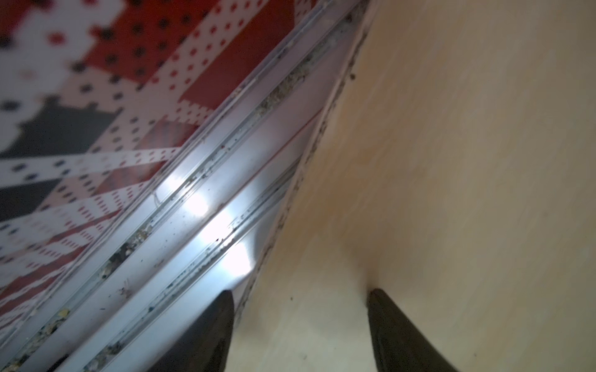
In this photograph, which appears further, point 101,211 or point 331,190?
point 101,211

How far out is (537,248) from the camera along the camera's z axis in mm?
94

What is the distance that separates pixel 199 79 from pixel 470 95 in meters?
0.111

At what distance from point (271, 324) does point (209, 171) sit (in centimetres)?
9.4

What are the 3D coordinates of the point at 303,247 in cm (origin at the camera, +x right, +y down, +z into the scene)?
(0.1, 2.7, 9.6)

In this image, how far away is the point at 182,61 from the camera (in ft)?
0.244

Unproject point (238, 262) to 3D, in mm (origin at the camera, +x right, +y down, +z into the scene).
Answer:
(-34, 40, 115)

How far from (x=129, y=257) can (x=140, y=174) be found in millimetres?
68

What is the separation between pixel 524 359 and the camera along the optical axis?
10.4 centimetres

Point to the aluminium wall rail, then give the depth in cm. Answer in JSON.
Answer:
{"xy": [193, 210], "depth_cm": 14.3}

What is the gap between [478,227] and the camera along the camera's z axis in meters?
0.093

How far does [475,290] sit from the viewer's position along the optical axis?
0.098 m

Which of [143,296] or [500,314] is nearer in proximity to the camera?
[500,314]

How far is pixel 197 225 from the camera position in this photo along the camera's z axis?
141 mm

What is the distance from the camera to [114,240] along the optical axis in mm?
148

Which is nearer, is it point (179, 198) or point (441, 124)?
point (441, 124)

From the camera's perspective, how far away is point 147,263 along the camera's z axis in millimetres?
144

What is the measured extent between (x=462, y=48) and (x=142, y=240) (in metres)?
0.204
